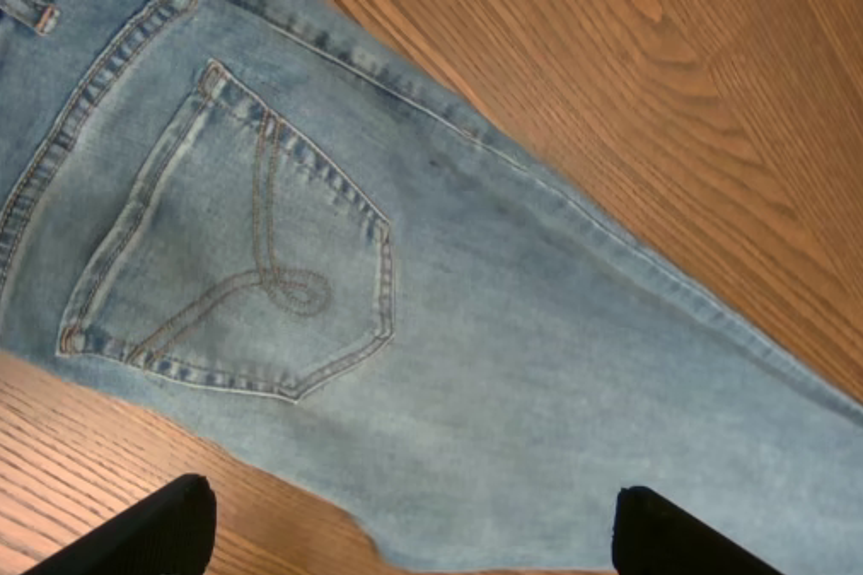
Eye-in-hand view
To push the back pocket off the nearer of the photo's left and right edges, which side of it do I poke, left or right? Right
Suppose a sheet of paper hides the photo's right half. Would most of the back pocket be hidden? No
